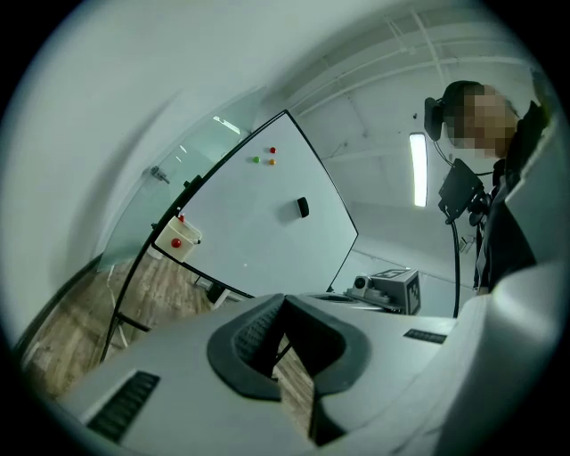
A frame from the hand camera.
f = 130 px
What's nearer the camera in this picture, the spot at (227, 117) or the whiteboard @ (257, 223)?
whiteboard @ (257, 223)
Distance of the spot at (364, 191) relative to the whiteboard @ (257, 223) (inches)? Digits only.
134.1
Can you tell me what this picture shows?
It is a tilted fisheye view of a bright room with a whiteboard on a stand, a person wearing dark clothing and head-mounted gear, and dark gripper jaws in the foreground.
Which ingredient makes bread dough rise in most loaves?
Yeast
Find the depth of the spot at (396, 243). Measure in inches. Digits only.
103.0
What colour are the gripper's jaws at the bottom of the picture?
The gripper's jaws are black.
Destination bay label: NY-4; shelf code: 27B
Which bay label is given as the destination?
NY-4
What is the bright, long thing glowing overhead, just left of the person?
A ceiling light
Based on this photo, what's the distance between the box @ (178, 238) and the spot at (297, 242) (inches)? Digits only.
22.9
